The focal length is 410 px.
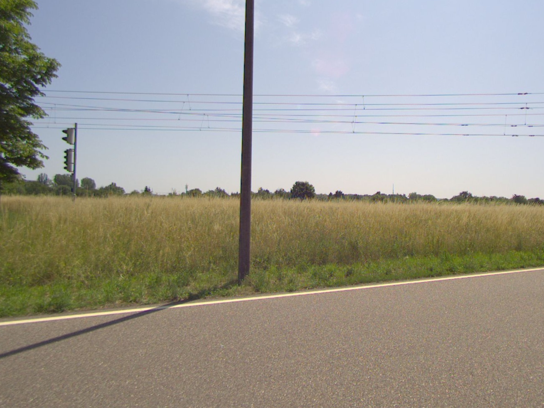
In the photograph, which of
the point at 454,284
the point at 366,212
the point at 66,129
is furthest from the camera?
the point at 66,129

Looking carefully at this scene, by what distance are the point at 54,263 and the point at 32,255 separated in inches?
20.8

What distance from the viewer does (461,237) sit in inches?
423

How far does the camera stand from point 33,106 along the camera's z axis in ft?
42.6

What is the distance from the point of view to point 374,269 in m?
7.99

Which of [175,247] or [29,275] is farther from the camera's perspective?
[175,247]

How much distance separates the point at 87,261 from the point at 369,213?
27.7 feet

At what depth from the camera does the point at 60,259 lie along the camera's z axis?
24.5 feet

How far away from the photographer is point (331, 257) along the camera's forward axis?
903 centimetres

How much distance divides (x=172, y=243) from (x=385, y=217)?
6.21 metres

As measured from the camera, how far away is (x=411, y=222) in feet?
39.2

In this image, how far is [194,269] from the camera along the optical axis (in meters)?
7.87

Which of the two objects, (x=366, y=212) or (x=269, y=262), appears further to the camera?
(x=366, y=212)

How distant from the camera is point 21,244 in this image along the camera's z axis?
838cm

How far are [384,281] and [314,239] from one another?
2362 mm

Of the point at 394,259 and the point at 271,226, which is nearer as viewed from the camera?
the point at 394,259

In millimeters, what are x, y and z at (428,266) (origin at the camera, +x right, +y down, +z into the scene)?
(3235, 1250, 8253)

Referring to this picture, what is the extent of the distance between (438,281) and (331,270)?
6.50 feet

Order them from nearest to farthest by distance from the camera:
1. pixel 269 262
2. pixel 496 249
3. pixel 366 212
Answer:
pixel 269 262
pixel 496 249
pixel 366 212

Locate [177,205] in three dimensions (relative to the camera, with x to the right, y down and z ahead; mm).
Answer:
(-2944, 34, 13057)

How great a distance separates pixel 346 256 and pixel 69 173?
57.7 feet

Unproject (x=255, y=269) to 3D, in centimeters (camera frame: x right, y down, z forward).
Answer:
(-27, 108, 700)

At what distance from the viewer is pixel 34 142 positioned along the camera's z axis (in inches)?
545
